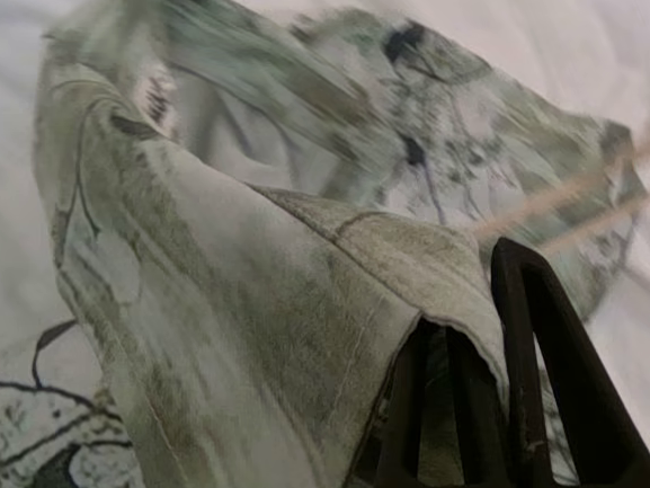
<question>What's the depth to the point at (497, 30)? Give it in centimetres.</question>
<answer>around 43.1 centimetres</answer>
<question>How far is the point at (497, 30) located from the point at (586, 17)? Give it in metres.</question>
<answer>around 0.071 metres</answer>
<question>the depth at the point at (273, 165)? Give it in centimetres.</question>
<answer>around 35.1 centimetres</answer>
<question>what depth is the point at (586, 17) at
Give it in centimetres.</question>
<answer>around 45.7 centimetres</answer>
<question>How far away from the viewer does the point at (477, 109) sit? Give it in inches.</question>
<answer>around 15.3 inches</answer>
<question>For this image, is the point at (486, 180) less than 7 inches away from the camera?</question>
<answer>no</answer>
